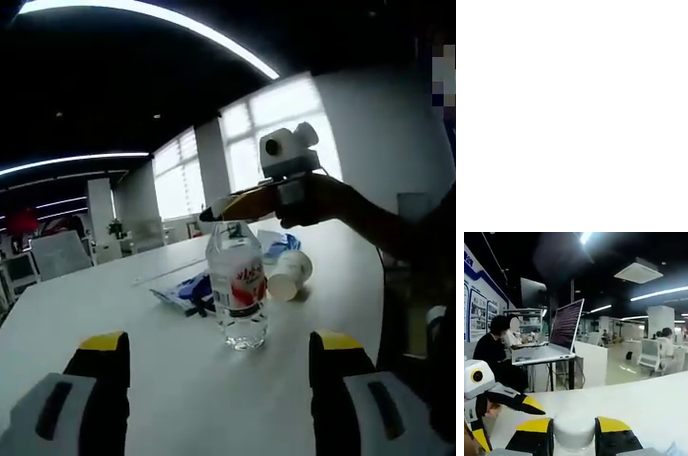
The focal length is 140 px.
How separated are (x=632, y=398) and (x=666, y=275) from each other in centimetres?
394.8

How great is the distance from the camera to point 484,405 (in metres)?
0.223

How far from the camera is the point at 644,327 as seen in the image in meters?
5.044

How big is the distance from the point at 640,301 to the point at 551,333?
5296 mm

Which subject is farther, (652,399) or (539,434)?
(652,399)

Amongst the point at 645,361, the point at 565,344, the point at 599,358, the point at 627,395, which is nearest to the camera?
the point at 627,395

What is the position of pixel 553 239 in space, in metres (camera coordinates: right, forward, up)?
(-0.104, 0.527, 0.510)

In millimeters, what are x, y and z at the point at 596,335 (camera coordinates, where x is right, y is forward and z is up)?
(403, 2792, 167)

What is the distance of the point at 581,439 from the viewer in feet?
0.291

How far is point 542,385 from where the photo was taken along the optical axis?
1.722 meters

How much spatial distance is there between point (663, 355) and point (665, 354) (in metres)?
0.075

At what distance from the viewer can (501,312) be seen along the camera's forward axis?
4266mm

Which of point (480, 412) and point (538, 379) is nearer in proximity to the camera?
point (480, 412)

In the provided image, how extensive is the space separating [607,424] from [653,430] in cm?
30.8

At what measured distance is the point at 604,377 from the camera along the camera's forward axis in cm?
210.4

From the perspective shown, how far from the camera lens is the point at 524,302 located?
1335 mm

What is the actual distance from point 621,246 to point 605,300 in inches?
118.57

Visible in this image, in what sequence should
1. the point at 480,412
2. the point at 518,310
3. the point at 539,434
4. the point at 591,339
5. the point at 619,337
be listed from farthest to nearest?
the point at 619,337 > the point at 518,310 > the point at 591,339 > the point at 480,412 > the point at 539,434

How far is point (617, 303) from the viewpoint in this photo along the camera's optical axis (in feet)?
16.980

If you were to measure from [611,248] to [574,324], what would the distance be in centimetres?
278.0

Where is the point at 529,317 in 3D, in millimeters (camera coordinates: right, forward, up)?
(-1670, 4827, 990)

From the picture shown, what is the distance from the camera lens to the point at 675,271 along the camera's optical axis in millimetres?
2537

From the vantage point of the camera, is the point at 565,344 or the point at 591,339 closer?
the point at 565,344
